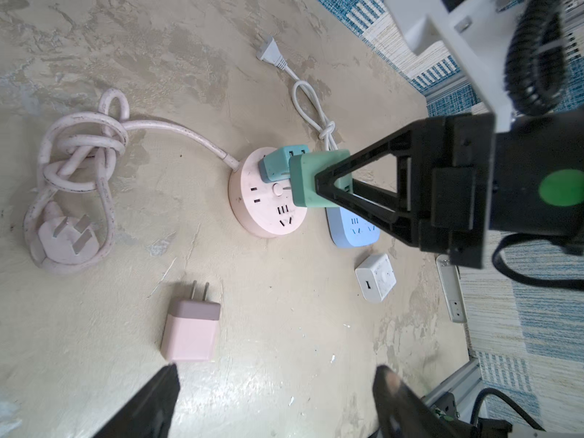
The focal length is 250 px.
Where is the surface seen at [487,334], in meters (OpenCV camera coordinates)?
(0.506, 0.278, 0.680)

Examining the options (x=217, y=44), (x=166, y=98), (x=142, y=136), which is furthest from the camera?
(x=217, y=44)

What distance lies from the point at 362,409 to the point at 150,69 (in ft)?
1.60

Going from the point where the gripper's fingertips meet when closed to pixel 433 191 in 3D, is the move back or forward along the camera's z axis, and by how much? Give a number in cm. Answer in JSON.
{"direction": "forward", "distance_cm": 2.3}

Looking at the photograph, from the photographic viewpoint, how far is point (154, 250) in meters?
0.22

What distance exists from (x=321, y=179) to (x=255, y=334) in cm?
18.4

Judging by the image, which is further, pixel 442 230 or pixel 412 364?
pixel 412 364

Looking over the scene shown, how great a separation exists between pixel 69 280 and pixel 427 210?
0.819ft

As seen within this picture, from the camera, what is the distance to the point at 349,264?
0.40 m

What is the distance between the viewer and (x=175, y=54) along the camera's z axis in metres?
0.26

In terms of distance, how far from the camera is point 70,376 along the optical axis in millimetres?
172

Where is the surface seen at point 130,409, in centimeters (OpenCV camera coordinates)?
(-4.5, 4.9, 6.6)

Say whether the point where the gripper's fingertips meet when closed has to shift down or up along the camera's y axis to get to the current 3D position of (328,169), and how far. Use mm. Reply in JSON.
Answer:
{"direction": "up", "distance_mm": 82}

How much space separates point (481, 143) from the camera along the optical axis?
10.5 centimetres

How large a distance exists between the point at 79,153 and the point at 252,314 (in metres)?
0.21

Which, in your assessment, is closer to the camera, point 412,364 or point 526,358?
point 412,364

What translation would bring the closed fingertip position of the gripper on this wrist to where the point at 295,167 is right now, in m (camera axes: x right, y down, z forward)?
(0.009, -0.088, 0.106)

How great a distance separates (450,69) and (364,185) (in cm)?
76.3

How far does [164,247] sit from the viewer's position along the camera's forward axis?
0.740ft

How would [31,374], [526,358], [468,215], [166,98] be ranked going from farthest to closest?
[526,358]
[166,98]
[31,374]
[468,215]

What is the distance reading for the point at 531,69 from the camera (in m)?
0.11

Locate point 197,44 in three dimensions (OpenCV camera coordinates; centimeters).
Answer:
(-11.4, -19.7, 28.2)

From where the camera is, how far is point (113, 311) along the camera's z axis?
0.19m

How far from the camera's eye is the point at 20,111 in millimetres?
172

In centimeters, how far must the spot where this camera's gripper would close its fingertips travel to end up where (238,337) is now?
18.6

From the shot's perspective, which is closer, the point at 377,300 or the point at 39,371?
the point at 39,371

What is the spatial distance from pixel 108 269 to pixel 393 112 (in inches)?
25.51
